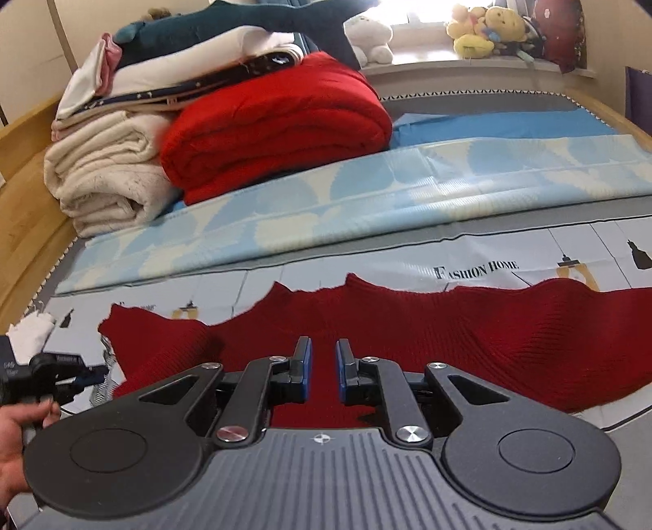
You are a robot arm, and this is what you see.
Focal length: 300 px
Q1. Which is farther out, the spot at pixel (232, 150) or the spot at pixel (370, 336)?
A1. spot at pixel (232, 150)

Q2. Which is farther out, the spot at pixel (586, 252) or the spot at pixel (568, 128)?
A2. spot at pixel (568, 128)

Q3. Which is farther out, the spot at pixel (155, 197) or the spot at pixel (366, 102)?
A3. spot at pixel (155, 197)

